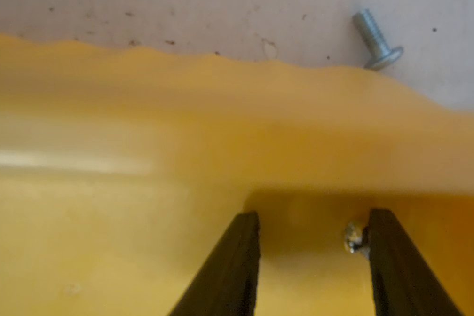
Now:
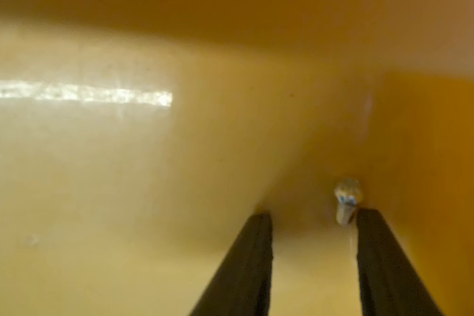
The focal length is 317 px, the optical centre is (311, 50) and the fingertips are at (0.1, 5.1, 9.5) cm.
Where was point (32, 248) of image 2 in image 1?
[75, 295]
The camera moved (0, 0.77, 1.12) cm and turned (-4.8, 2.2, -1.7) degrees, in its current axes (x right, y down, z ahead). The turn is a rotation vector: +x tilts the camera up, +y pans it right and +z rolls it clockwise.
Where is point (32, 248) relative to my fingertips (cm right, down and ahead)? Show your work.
In image 1: (75, 295)
Lens distortion: small
With the camera's turn undone = (75, 295) rotated by (4.8, -2.2, 1.7) degrees = (63, 254)
Parallax in x = 63 - 32 = 31 px
Pixels from centre = 63 - 311 = -248 px
Depth = (focal length · move right - pixels from centre · move ahead) / parallax = (317 · 0 - (-248) · 1.12) / 31 = (0 - (-277.76)) / 31 = 277.76 / 31 = 9.0 cm
Right of the camera ≈ -7.9 cm
Down from the camera ≈ 5.2 cm
Offset = (right, down, depth) - fingertips = (-7.9, 5.2, 9.0) - (0.1, 5.1, 9.5) = (-8.0, 0.1, -0.5) cm
If I closed now, would that point be between the fingertips? no
